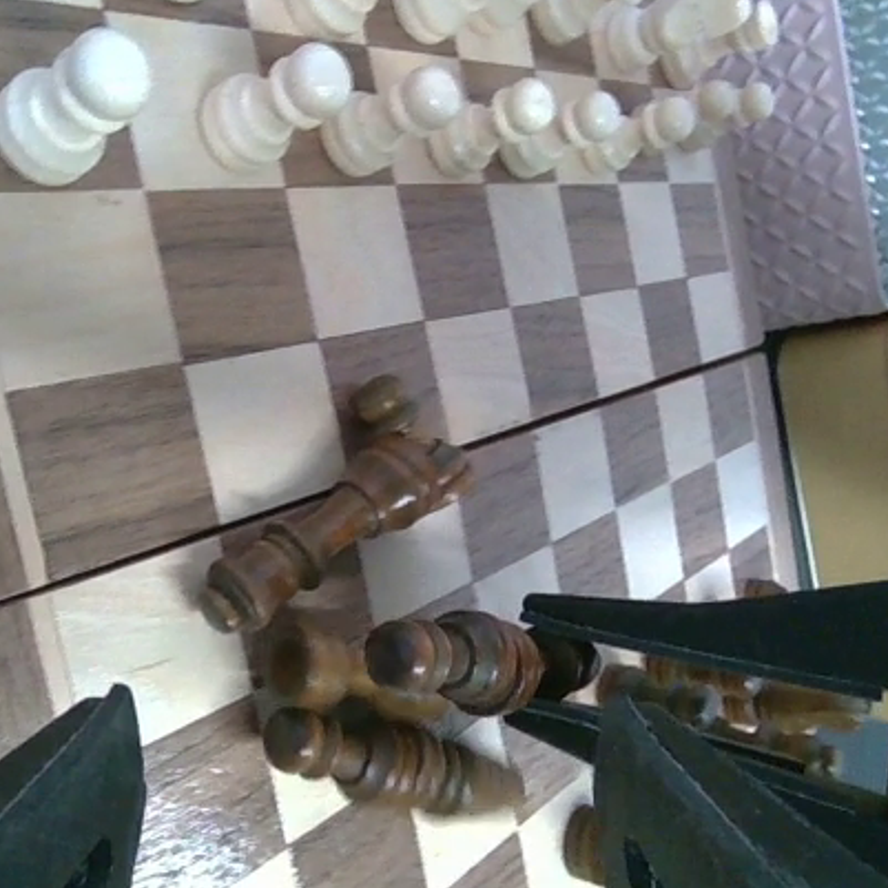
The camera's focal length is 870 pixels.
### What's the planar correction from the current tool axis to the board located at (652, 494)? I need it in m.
You'd move 0.079 metres to the right and 0.048 metres down.

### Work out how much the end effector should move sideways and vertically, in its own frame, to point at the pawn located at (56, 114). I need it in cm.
To line the gripper up with the pawn located at (56, 114) in its own frame, it should move 4.5 centimetres to the left and 6.1 centimetres up.

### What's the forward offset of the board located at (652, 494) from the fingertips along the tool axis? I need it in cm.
14.6 centimetres ahead.

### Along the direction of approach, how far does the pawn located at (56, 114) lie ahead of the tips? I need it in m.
Around 0.056 metres forward.

